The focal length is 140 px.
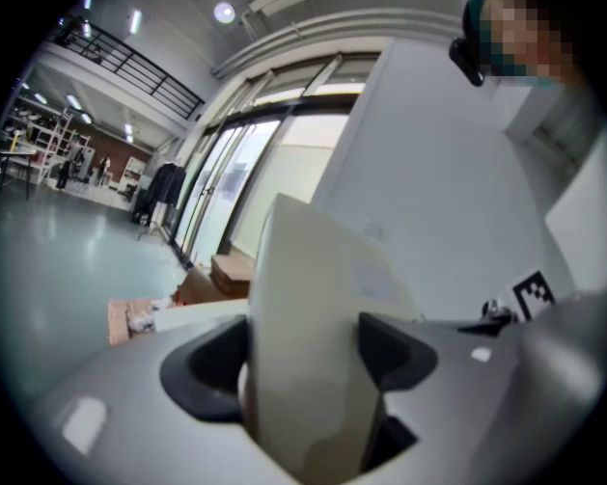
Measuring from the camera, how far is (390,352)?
0.066 meters

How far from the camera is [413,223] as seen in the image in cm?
58.2

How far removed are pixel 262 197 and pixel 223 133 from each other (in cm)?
196.9

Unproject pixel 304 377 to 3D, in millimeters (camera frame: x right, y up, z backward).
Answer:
(0, -84, -71)

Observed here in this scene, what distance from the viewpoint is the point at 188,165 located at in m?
2.485

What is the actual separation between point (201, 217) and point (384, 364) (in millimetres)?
2294

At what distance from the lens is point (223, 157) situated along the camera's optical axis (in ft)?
6.008

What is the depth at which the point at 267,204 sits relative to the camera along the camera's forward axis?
1374 millimetres

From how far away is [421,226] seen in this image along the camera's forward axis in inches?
22.27

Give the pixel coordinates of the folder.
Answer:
[309,336]

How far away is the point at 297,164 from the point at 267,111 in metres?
1.177

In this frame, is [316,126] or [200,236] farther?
[200,236]

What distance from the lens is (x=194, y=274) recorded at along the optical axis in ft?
2.210

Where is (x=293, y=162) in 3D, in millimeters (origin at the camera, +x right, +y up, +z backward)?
(-97, 799, -1341)

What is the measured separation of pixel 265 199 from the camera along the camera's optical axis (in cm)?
139.9

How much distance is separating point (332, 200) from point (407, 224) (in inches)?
15.66

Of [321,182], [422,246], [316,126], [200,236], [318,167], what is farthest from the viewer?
[200,236]

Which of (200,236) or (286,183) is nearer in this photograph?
(286,183)
